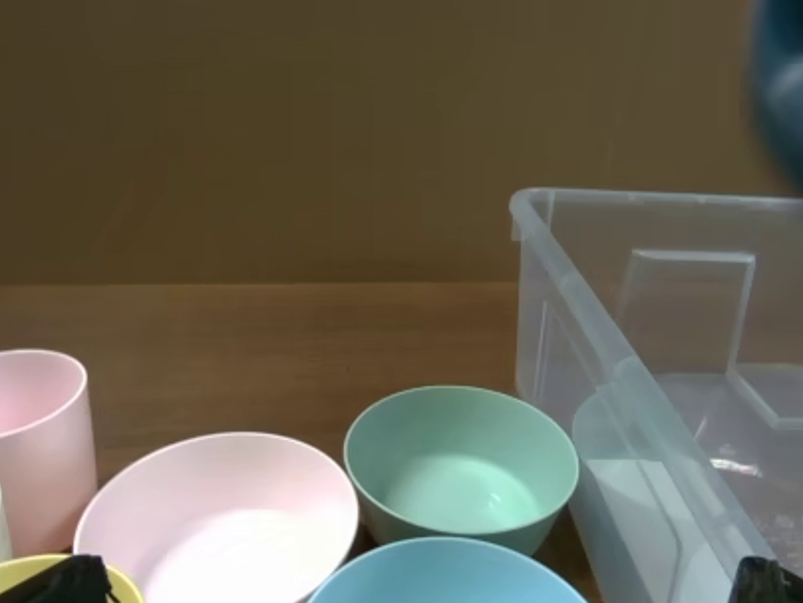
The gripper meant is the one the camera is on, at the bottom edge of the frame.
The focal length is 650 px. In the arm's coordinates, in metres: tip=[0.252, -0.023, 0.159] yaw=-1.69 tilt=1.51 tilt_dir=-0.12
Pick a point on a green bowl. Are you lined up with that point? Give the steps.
Green bowl: pixel (464, 468)
Going straight down, the gripper lands: below the picture
Error right in the picture ≈ 0.034 m
Error up in the picture ≈ 0.235 m
Picture right, in the arm's axes = (cos(yaw), sin(yaw)) = (cos(-1.69), sin(-1.69)) = (-0.119, -0.993)
Picture up, in the arm's axes = (-sin(yaw), cos(yaw)) = (0.993, -0.119)
Move = error right · picture right + error up · picture up = 0.034 · (-0.119, -0.993) + 0.235 · (0.993, -0.119) = (0.229, -0.062) m
New position = tip + move = (0.252, -0.023) + (0.229, -0.062) = (0.481, -0.085) m
Distance to move = √(0.229² + (-0.062)²) = 0.237 m
Lined up (within 0.02 m)? 0.237 ≥ 0.02, so no
